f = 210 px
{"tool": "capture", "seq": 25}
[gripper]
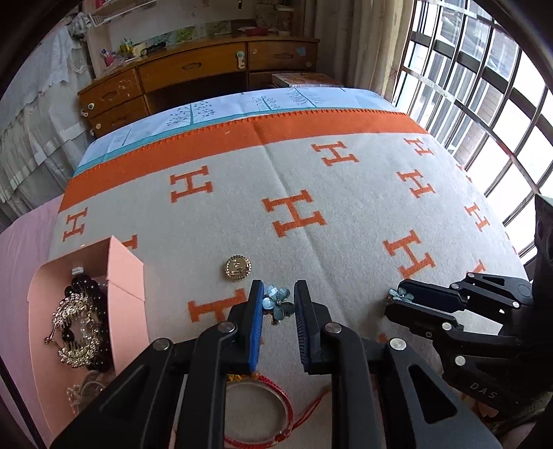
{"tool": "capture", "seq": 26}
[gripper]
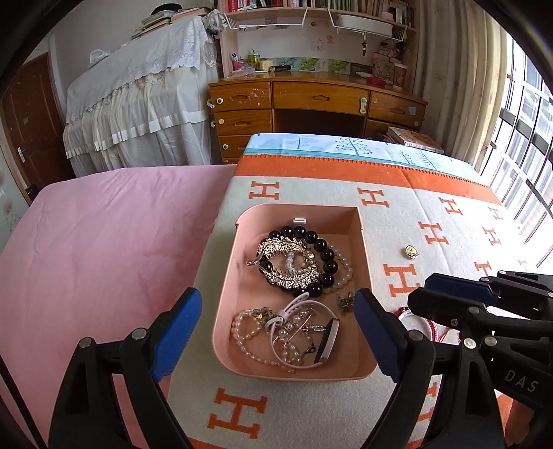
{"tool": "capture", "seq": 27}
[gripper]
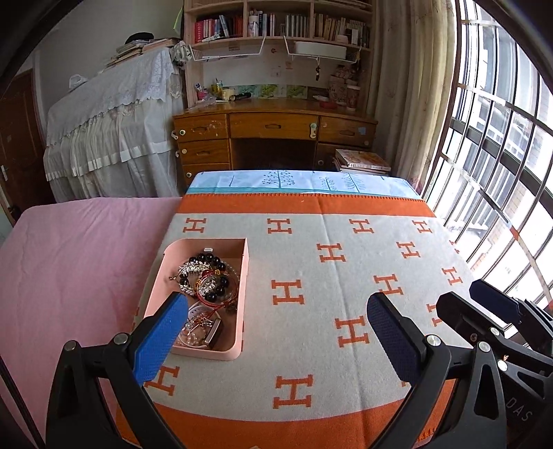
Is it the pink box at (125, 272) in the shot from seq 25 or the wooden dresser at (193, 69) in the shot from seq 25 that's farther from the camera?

the wooden dresser

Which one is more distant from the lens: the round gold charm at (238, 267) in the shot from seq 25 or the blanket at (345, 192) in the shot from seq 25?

the blanket

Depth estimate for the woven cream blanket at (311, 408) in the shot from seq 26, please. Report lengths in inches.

about 5.4 inches

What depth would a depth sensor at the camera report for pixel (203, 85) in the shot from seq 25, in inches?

about 31.2 inches

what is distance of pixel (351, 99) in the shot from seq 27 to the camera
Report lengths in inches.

about 42.7 inches

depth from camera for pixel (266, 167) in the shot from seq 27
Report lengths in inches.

about 58.6 inches

